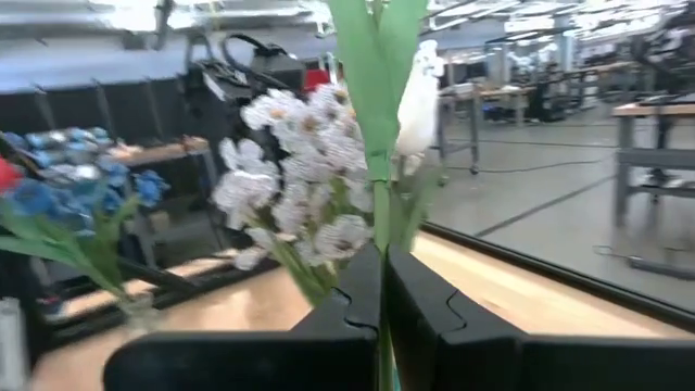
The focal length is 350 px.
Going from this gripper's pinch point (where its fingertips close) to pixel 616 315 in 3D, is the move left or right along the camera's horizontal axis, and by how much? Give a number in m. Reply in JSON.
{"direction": "right", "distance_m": 0.337}

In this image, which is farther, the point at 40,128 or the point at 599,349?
the point at 40,128

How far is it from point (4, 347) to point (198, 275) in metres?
0.283

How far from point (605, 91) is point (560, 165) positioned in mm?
1384

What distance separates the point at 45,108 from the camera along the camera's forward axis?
3439 mm

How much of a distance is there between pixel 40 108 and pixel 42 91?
0.538ft

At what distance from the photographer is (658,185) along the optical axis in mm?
2461

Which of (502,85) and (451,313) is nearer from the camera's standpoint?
(451,313)

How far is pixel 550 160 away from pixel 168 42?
4630 mm

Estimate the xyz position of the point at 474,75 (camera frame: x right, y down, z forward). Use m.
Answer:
(1.667, -1.626, 4.695)

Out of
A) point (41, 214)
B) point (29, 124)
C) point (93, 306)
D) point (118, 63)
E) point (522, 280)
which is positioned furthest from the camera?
point (118, 63)

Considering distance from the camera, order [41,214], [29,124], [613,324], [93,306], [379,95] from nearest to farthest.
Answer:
[379,95]
[41,214]
[613,324]
[93,306]
[29,124]

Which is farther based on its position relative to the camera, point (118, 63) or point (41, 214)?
point (118, 63)

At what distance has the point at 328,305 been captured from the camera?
2.61 inches

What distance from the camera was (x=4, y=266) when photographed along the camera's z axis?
0.512 meters

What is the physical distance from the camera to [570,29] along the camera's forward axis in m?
4.314

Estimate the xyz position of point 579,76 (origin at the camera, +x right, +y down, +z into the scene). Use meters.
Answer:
(2.913, -1.523, 4.412)

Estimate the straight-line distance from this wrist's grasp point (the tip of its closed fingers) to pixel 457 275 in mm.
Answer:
535

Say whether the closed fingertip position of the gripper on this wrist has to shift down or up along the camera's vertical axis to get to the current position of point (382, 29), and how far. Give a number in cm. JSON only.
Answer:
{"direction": "up", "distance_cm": 6.5}

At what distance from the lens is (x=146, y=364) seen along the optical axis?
3.4 centimetres

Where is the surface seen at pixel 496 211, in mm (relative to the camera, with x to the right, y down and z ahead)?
(1257, 126, 2996)

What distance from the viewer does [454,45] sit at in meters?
4.649

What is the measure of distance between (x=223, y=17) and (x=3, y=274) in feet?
14.136

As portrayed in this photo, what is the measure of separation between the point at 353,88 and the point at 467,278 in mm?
554

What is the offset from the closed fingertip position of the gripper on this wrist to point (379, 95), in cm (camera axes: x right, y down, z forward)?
(-0.2, -4.7, -1.0)

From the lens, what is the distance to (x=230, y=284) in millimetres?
690

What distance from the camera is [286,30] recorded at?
4345mm
